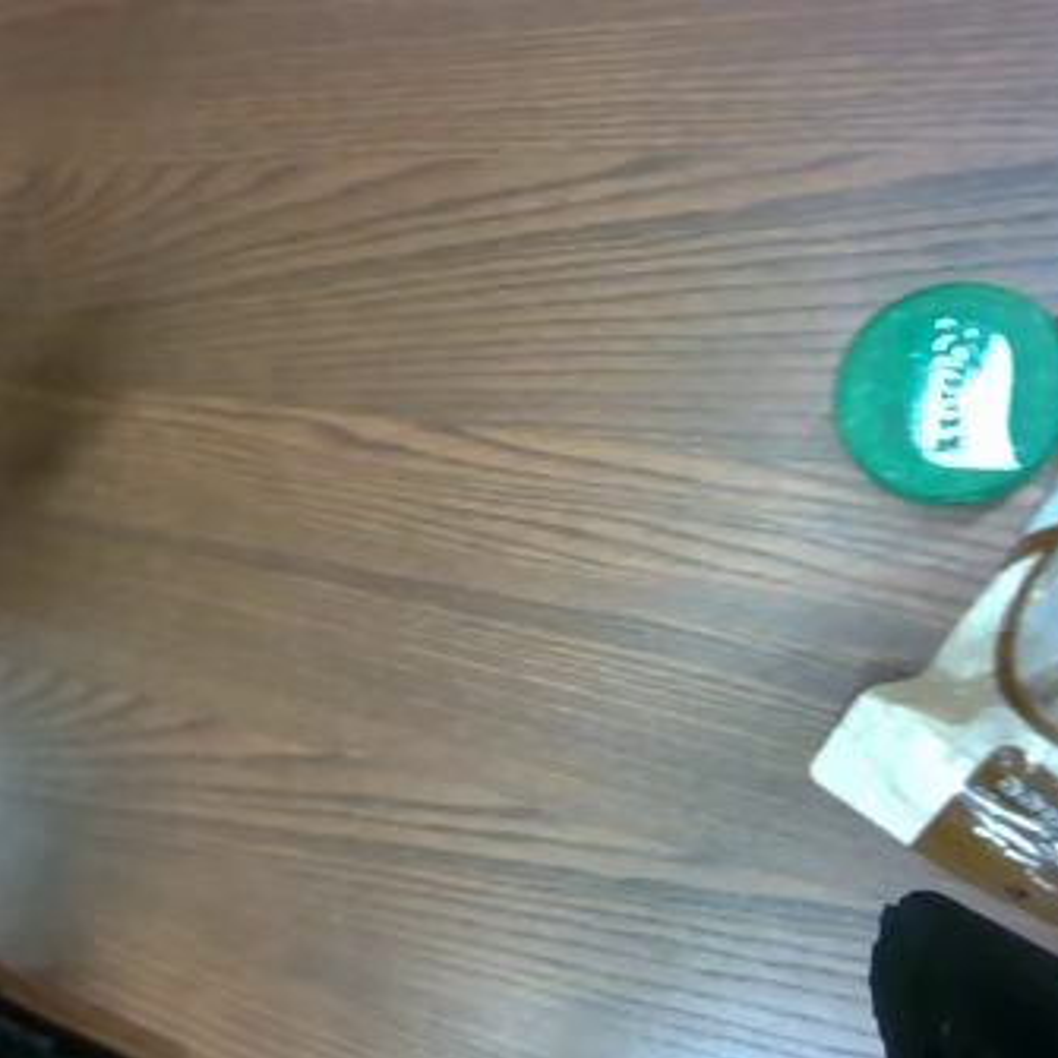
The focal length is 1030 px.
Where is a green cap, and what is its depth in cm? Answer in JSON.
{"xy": [955, 396], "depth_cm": 29.9}
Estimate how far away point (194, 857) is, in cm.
54.4
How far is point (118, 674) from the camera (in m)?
0.564
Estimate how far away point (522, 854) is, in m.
0.458
